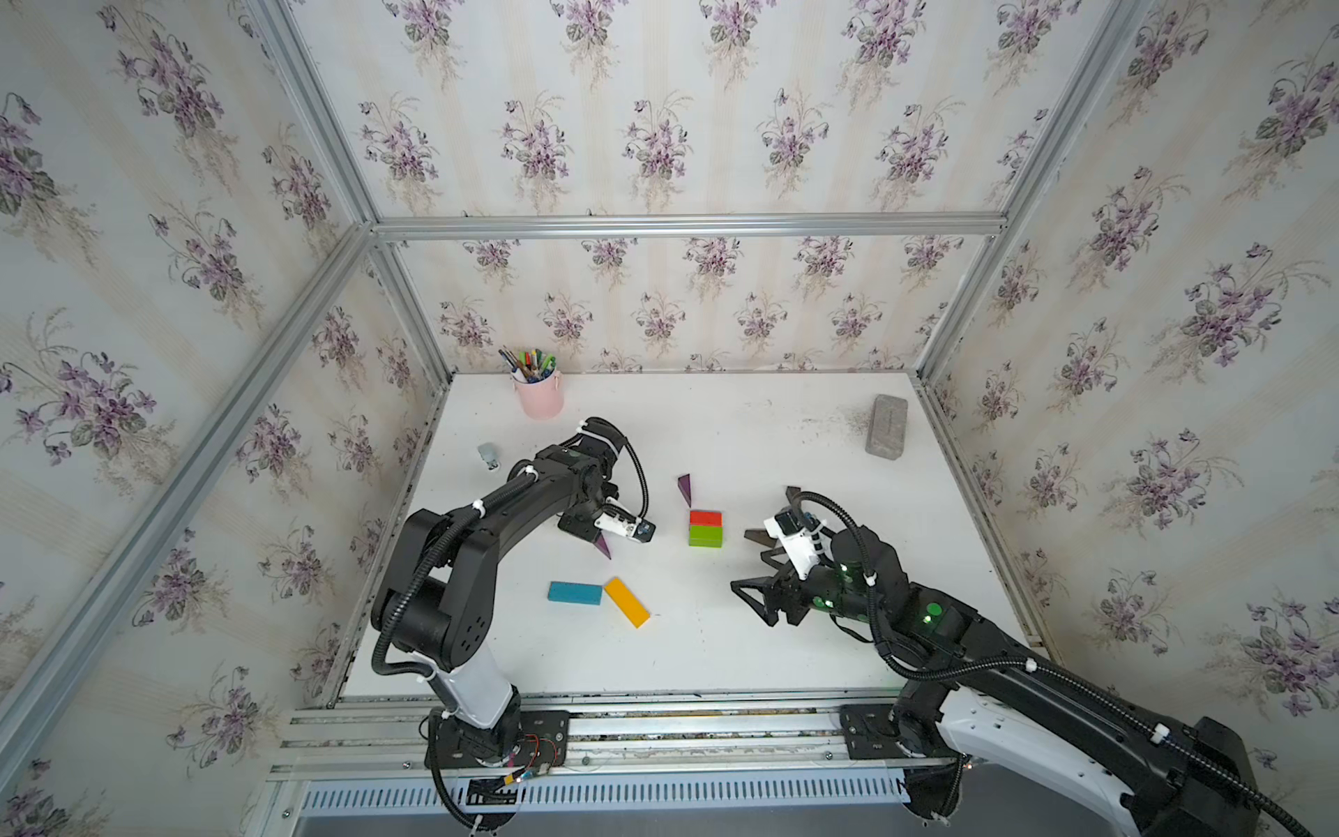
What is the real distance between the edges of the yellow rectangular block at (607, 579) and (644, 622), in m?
0.097
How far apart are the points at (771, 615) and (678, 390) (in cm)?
64.3
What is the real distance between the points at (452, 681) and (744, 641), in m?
0.472
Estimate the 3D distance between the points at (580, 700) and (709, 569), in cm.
29.5
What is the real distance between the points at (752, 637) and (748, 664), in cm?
4.3
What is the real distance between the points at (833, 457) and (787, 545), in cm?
46.8
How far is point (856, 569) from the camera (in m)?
0.578
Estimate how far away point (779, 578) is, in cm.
66.2
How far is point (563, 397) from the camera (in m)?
1.179
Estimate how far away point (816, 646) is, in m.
0.828
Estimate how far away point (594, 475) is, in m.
0.680
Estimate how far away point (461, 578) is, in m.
0.459
